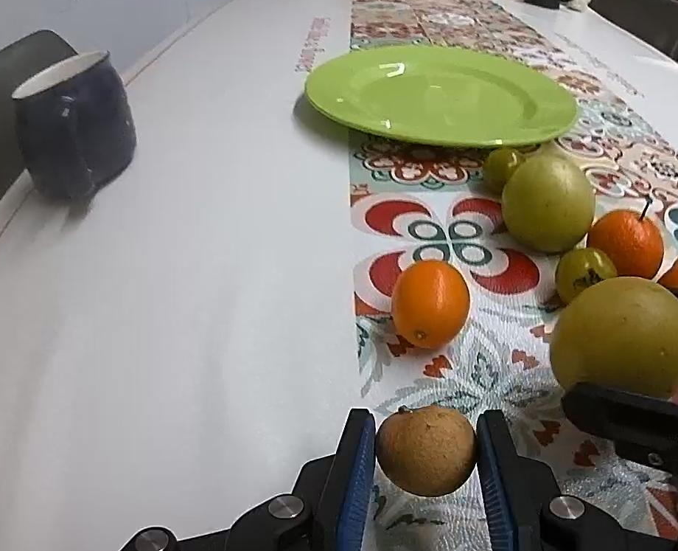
**Question:** Let me know the depth of pixel (349, 197).
[a] 25.5 cm [b] 15.1 cm [c] 72.5 cm [d] 42.9 cm
**Answer:** a

**Question:** Quick one: depth of pixel (530, 299)?
[a] 19.2 cm [b] 72.4 cm [c] 37.3 cm
**Answer:** a

**Question:** How far away does pixel (137, 254) sit from the point where this was shot?
[a] 4.9 cm [b] 13.8 cm [c] 8.2 cm [d] 23.1 cm
**Answer:** d

**Question:** What distance separates pixel (411, 274) from the camera?
[a] 25.9 cm [b] 39.2 cm [c] 59.4 cm [d] 17.1 cm
**Answer:** d

**Question:** I want the one farther from the camera, pixel (288, 63) or pixel (140, 315).
[a] pixel (140, 315) [b] pixel (288, 63)
**Answer:** b

**Question:** How far does pixel (110, 391) lie from the point of view of this shot?
[a] 17.1 cm [b] 26.2 cm
**Answer:** a

